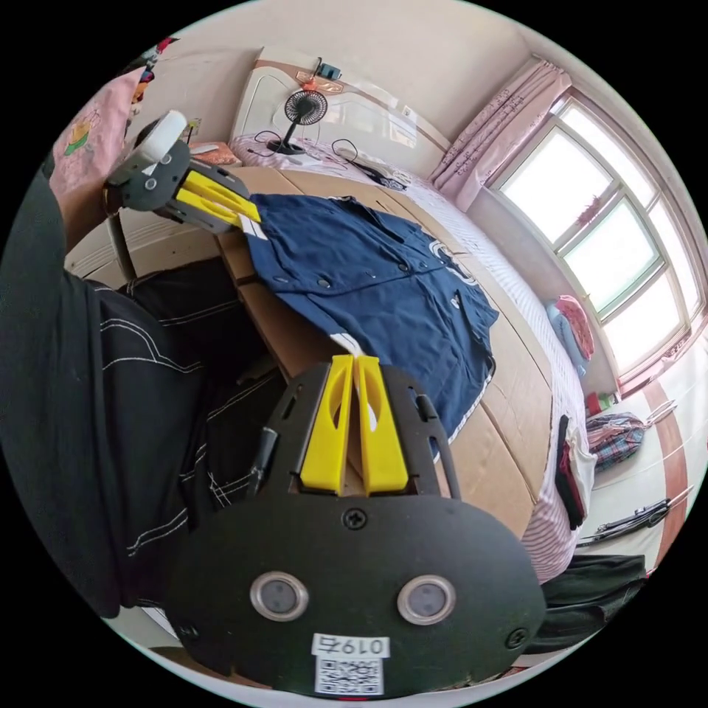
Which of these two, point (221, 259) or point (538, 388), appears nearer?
point (221, 259)

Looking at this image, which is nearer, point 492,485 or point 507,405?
point 492,485

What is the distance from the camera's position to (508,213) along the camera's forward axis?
2.089 m

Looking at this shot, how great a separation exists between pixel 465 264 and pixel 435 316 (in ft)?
2.332

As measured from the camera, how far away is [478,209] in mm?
2318

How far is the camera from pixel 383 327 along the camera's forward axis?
0.421 meters

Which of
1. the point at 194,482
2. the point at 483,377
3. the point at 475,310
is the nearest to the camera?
the point at 194,482

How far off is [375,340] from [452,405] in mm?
213

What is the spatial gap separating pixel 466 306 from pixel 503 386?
29.7 cm

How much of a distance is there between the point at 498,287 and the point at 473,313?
696 mm

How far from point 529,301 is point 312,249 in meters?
2.344

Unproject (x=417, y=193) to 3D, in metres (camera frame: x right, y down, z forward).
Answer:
(0.593, -1.615, 1.595)

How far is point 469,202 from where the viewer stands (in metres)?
2.288

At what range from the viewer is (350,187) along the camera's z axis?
0.849 meters

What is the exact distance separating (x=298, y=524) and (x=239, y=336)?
41.2 centimetres

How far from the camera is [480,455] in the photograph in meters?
0.399

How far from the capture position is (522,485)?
0.415 meters

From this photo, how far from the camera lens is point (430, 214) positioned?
1.346m

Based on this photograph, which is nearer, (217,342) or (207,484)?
(207,484)

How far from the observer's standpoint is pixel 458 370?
46.7cm

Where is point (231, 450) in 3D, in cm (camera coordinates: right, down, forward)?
(-18.3, 13.4, 25.5)

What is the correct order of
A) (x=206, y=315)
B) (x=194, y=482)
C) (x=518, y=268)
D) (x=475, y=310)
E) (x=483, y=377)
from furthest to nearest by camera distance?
(x=518, y=268), (x=475, y=310), (x=483, y=377), (x=206, y=315), (x=194, y=482)

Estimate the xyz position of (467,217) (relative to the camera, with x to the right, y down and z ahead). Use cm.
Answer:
(164.3, -210.3, 239.1)
